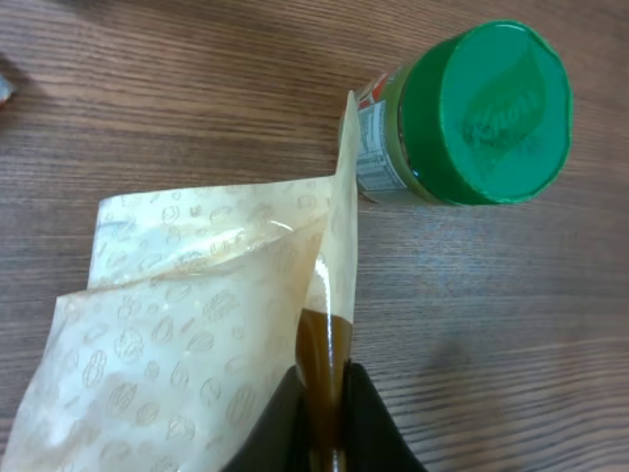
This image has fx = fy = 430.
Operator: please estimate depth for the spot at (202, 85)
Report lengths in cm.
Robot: 19.4
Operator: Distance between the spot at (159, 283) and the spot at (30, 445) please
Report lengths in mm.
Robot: 79
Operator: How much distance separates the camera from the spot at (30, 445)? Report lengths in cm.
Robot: 17.0
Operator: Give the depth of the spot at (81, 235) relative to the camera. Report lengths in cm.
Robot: 18.1
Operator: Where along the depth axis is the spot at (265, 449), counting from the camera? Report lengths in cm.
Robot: 6.1
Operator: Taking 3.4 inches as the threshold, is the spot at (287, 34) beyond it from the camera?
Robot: yes
